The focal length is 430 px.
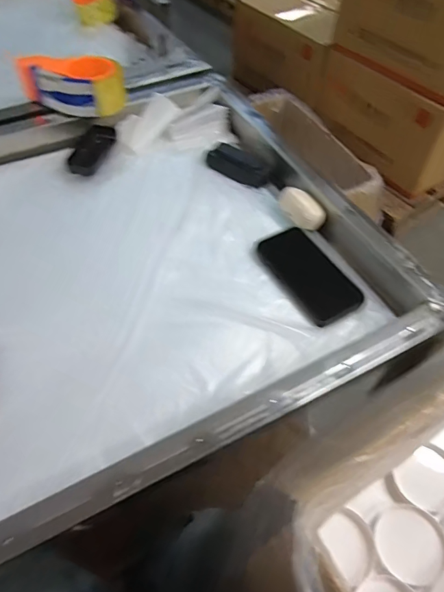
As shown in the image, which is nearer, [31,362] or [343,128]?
[31,362]

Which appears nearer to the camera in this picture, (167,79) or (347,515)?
(347,515)

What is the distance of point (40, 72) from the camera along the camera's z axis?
0.675 m

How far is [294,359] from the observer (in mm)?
468

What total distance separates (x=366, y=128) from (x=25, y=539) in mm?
1567

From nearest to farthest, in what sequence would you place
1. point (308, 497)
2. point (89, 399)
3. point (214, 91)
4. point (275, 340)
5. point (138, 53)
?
point (308, 497) < point (89, 399) < point (275, 340) < point (214, 91) < point (138, 53)

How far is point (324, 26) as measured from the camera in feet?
5.186

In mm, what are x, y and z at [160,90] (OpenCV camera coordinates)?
(-110, -369, 764)

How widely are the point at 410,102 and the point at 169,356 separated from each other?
1.296 metres

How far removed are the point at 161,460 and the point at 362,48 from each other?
1.467m

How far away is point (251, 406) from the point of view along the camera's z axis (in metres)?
0.406

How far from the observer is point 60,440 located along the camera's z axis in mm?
416

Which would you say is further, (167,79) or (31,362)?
(167,79)

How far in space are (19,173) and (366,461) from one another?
2.050ft

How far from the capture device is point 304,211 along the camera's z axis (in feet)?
1.957

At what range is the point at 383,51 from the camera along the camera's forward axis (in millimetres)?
1336

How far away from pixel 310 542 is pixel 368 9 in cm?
149.2

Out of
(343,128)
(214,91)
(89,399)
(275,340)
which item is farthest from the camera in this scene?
(343,128)

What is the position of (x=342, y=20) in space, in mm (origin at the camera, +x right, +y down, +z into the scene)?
(389, -887, 1371)

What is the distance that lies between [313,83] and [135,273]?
1.451 m

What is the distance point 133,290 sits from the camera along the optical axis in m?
0.522

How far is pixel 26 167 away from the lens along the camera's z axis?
2.181 ft

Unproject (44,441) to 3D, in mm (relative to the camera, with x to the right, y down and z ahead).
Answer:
(-174, 142, 416)
